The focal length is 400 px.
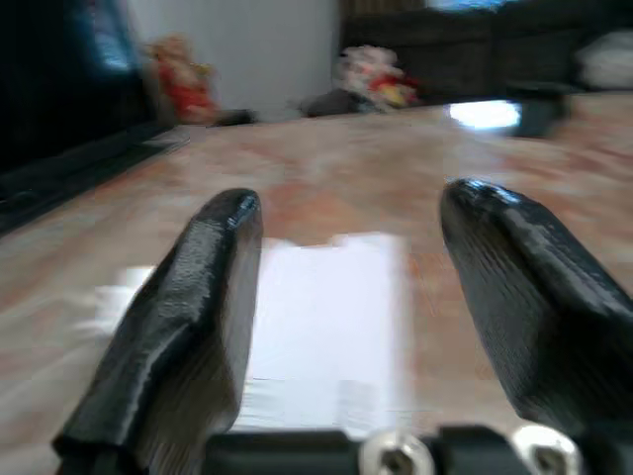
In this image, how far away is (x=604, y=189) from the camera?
395mm

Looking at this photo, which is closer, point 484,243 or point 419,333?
point 484,243

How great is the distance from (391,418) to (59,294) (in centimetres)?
31.9

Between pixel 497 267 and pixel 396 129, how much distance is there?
0.769m

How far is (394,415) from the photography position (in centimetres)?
18.4

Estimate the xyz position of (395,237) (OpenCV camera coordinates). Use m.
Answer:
(0.073, 0.003, 0.358)

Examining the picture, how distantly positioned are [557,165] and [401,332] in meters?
0.352

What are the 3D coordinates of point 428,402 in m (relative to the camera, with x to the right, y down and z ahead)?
(0.060, 0.088, 0.208)

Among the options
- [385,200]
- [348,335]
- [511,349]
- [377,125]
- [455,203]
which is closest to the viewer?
[511,349]

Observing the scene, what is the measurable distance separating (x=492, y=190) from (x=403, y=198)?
1.176 feet

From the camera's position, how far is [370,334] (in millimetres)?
226

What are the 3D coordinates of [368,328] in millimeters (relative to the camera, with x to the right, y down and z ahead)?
(32, 54, 230)

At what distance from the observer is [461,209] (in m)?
0.086

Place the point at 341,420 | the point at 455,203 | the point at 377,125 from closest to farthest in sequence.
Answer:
1. the point at 455,203
2. the point at 341,420
3. the point at 377,125

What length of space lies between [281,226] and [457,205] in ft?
1.093

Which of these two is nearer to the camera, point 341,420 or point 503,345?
point 503,345

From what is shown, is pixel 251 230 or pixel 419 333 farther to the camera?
pixel 419 333

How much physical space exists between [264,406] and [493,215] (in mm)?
148

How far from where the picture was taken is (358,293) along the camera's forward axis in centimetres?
25.7

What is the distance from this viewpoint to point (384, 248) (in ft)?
1.039

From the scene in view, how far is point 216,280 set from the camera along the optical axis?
0.199ft

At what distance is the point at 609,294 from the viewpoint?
0.057 meters

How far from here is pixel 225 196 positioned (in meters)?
0.088
